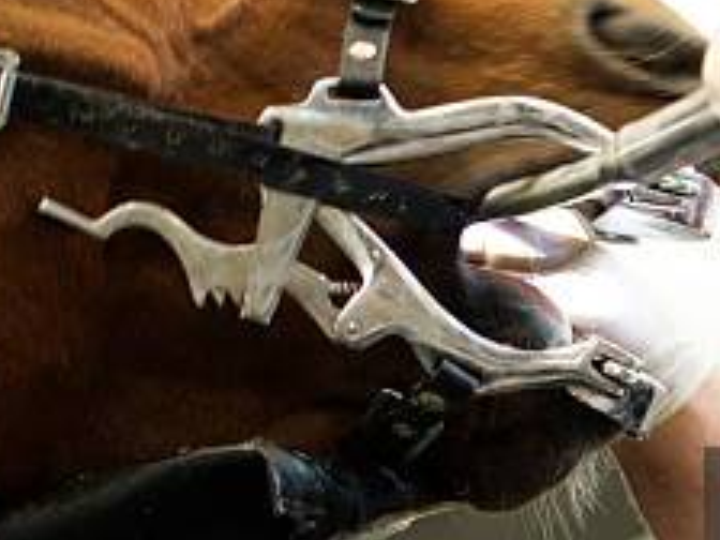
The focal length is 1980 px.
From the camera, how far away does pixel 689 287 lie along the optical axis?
4.16 feet

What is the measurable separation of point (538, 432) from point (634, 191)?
0.44 ft

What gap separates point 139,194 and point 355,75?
0.12m

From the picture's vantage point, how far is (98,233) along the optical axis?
0.96 m

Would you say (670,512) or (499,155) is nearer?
(499,155)

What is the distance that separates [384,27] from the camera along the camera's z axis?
96 centimetres

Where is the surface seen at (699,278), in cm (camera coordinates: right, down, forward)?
(24, 1, 142)

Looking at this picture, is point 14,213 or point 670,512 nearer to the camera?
point 14,213

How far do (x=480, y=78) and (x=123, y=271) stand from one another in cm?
20

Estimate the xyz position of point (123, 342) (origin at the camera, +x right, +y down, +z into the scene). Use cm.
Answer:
(-12, 4, 99)

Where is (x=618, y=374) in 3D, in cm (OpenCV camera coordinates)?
(13, 5, 102)

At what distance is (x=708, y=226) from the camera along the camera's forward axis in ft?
3.44

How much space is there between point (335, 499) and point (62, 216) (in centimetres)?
19

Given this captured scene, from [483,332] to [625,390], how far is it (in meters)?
0.08

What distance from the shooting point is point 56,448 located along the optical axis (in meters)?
1.00

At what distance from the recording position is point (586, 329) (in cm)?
104

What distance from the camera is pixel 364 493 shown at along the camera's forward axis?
98 cm

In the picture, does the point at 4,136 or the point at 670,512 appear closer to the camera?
the point at 4,136

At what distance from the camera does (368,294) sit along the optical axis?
0.94 meters

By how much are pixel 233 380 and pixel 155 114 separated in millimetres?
139

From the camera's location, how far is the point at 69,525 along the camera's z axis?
940 millimetres
